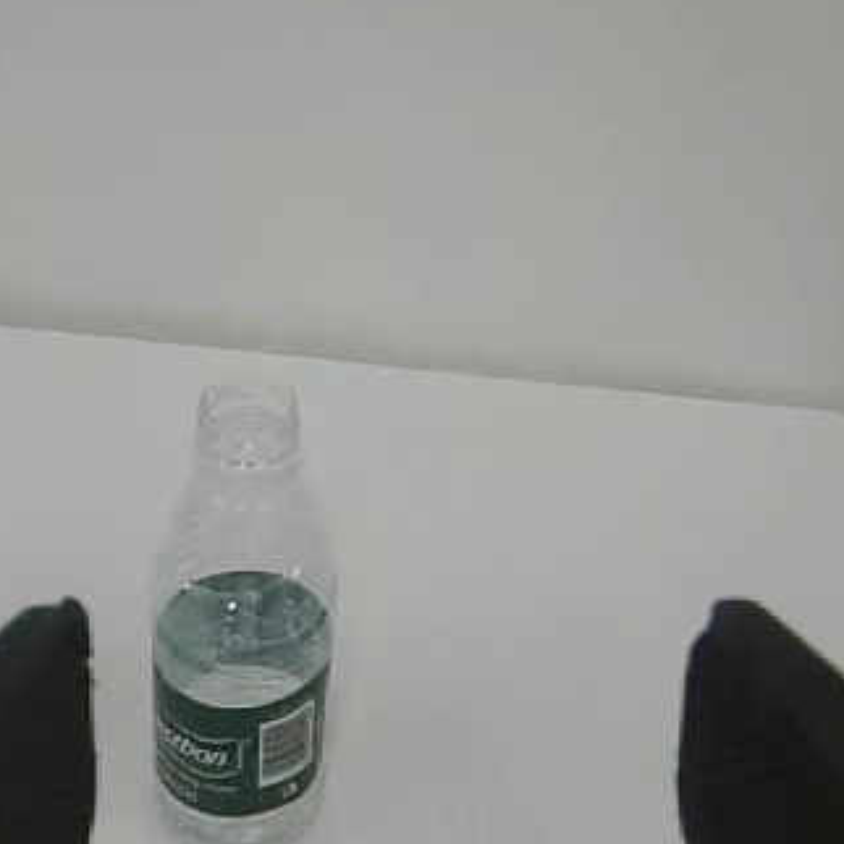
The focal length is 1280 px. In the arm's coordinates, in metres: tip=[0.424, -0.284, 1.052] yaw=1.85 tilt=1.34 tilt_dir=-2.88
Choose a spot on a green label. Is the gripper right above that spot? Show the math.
Green label: pixel (234, 761)
Spot straight below the gripper: below the picture
Error right in the picture: about -0.023 m
Error up in the picture: about 0.171 m
Picture right, in the arm's axes = (cos(yaw), sin(yaw)) = (cos(1.85), sin(1.85)) = (-0.276, 0.961)
Picture up, in the arm's axes = (-sin(yaw), cos(yaw)) = (-0.961, -0.276)
Move = error right * picture right + error up * picture up = -0.023 * (-0.276, 0.961) + 0.171 * (-0.961, -0.276) = (-0.158, -0.069) m
Target = tip + move = (0.424, -0.284) + (-0.158, -0.069) = (0.266, -0.353) m
Distance to move = sqrt((-0.158)^2 + (-0.069)^2) = 0.172 m
Lined up (within 0.02 m)? 0.172 >= 0.02, so no
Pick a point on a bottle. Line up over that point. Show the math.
Bottle: pixel (245, 570)
Spot straight below the gripper: below the picture
Error right in the picture: about -0.022 m
Error up in the picture: about 0.191 m
Picture right, in the arm's axes = (cos(yaw), sin(yaw)) = (cos(1.85), sin(1.85)) = (-0.276, 0.961)
Picture up, in the arm's axes = (-sin(yaw), cos(yaw)) = (-0.961, -0.276)
Move = error right * picture right + error up * picture up = -0.022 * (-0.276, 0.961) + 0.191 * (-0.961, -0.276) = (-0.177, -0.074) m
Target = tip + move = (0.424, -0.284) + (-0.177, -0.074) = (0.247, -0.358) m
Distance to move = sqrt((-0.177)^2 + (-0.074)^2) = 0.192 m
Lined up already (within 0.02 m)? 0.192 >= 0.02, so no
